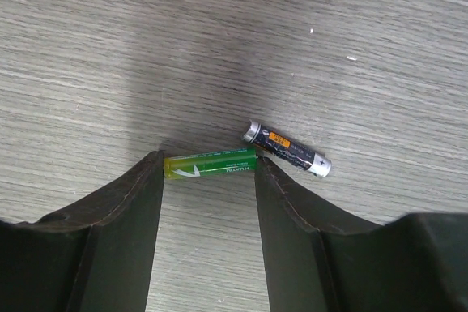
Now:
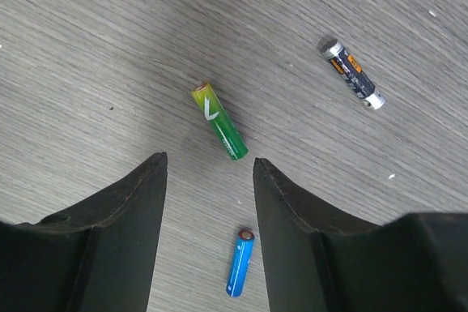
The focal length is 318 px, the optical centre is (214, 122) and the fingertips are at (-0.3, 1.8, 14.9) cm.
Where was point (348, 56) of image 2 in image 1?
[269, 134]
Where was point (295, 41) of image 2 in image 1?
[212, 133]
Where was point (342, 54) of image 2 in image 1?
[261, 135]
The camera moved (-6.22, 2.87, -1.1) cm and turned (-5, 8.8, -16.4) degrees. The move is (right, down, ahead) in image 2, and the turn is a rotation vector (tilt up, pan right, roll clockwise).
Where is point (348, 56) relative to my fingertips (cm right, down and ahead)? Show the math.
In image 1: (269, 134)
Lens distortion: small
With the camera's turn undone = (269, 134) rotated by (5, -8.8, 16.4) degrees = (219, 115)
Disparity in x = 219 − 348 = -129 px
Pixels from centre = 219 − 214 = 5 px
Depth = (focal length × move right − pixels from centre × move ahead) ÷ disparity = (318 × (-6.22) − 5 × (-1.1)) ÷ (-129) = (-1977.96 − (-5.5)) ÷ (-129) = -1972.46 ÷ (-129) = 15.3 cm
Right of the camera = (x − centre x) × depth ÷ focal length = (348 − 214) × 15.3 ÷ 318 = 6.4 cm
Down from the camera = (y − centre y) × depth ÷ focal length = (56 − 122) × 15.3 ÷ 318 = -3.2 cm
Offset = (right, down, depth) − fingertips = (6.4, -3.2, 15.3) − (-0.3, 1.8, 14.9) = (6.7, -5.0, 0.4) cm
Between the fingers? no
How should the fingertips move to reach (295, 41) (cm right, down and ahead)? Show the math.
In image 1: (212, 133)
Lens distortion: small
With the camera's turn undone = (212, 133) rotated by (5, -8.8, 16.4) degrees = (164, 97)
Disparity in x = 164 − 295 = -131 px
Pixels from centre = 164 − 214 = -50 px
Depth = (focal length × move right − pixels from centre × move ahead) ÷ disparity = (318 × (-6.22) − (-50) × (-1.1)) ÷ (-131) = (-1977.96 − 55) ÷ (-131) = -2032.96 ÷ (-131) = 15.5 cm
Right of the camera = (x − centre x) × depth ÷ focal length = (295 − 214) × 15.5 ÷ 318 = 3.9 cm
Down from the camera = (y − centre y) × depth ÷ focal length = (41 − 122) × 15.5 ÷ 318 = -3.9 cm
Offset = (right, down, depth) − fingertips = (3.9, -3.9, 15.5) − (-0.3, 1.8, 14.9) = (4.2, -5.7, 0.6) cm
Between the fingers? no
